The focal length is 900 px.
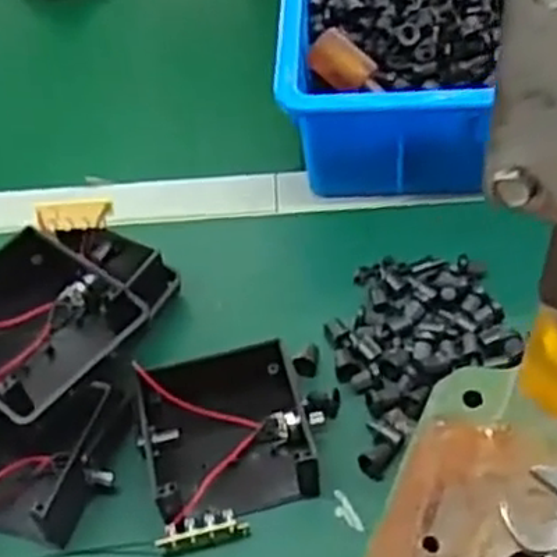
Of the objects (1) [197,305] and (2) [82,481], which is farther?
(1) [197,305]

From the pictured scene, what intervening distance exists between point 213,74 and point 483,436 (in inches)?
21.43

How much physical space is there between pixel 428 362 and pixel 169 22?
495 millimetres

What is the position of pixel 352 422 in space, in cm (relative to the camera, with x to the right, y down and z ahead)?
(4.2, 8.2, 50.7)

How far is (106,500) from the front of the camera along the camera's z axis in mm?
490

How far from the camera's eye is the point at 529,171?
216mm

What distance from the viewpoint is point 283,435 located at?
49.6cm

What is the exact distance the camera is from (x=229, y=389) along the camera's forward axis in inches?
20.15

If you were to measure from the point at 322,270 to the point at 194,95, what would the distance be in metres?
0.370

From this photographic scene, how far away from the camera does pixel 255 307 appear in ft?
1.855

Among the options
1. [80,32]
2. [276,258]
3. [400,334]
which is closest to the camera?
[400,334]

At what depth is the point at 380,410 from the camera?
0.506 meters

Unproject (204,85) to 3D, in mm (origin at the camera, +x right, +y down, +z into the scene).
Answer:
(-73, -189, 891)

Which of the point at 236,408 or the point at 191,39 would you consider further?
the point at 191,39

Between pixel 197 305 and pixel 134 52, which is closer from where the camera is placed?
pixel 197 305

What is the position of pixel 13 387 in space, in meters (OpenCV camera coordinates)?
(-0.136, 0.056, 0.461)

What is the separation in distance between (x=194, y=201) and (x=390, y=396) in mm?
210

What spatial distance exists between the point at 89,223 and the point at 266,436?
7.01 inches

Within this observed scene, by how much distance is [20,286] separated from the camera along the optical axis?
20.54 inches

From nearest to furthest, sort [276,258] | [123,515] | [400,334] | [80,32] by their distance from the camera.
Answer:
[123,515]
[400,334]
[276,258]
[80,32]

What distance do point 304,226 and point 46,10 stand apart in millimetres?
394

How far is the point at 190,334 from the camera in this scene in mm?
548

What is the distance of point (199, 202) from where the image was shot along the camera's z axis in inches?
24.70
